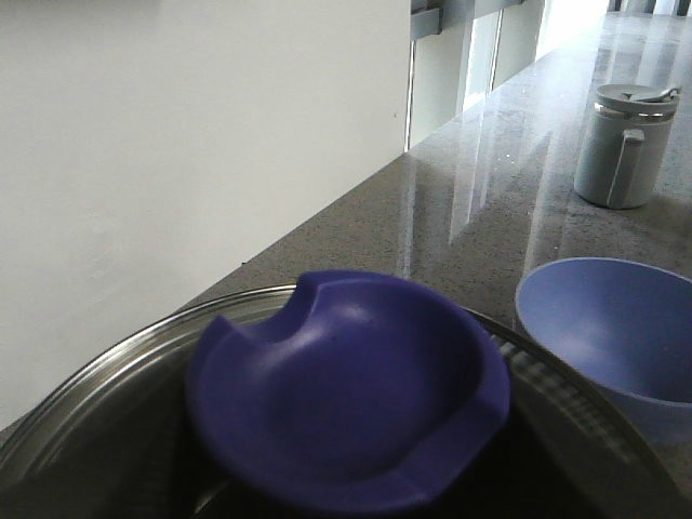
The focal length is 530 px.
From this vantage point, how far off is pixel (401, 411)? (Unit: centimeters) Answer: 9.8 cm
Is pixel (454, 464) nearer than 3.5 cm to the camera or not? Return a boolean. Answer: false
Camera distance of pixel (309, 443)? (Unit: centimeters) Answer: 9.2 cm
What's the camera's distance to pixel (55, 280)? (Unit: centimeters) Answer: 35.8 cm
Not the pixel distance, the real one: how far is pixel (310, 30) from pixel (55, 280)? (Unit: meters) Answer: 0.325 m
